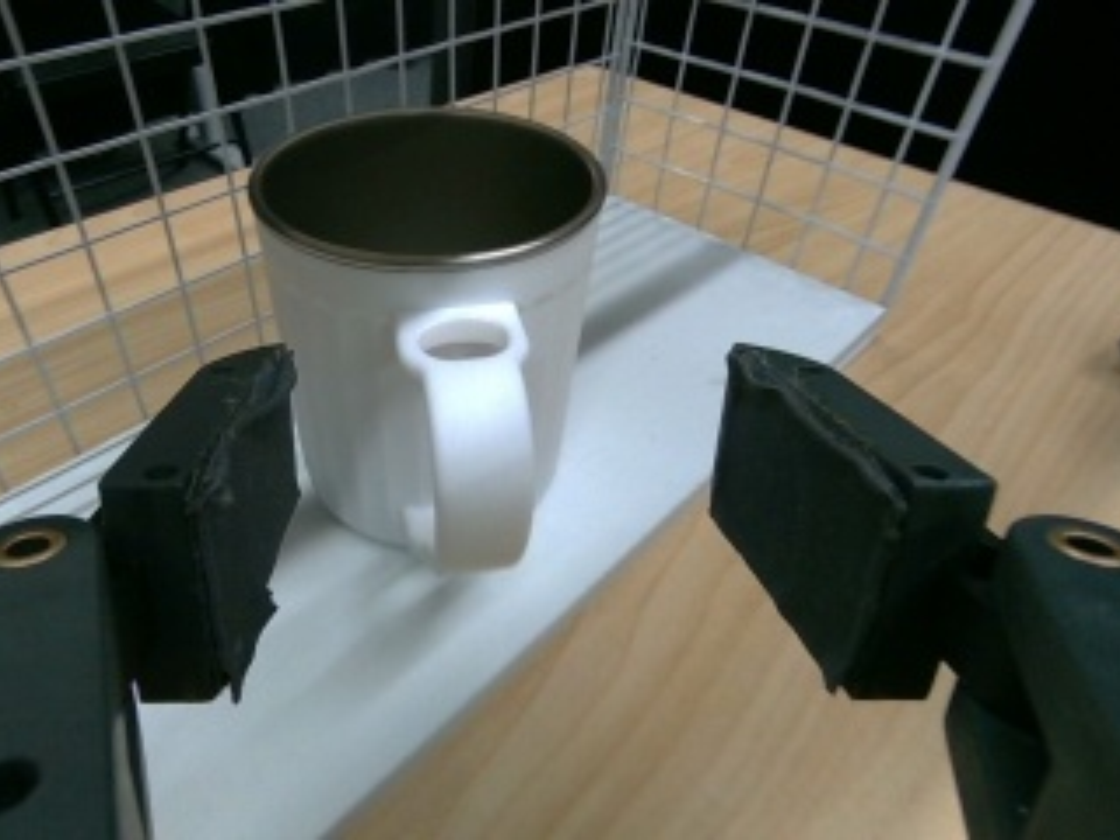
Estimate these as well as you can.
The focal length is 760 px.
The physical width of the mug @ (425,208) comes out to 7.4 centimetres.
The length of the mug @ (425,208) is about 12.3 centimetres.
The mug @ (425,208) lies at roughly 23.1 centimetres from the camera.
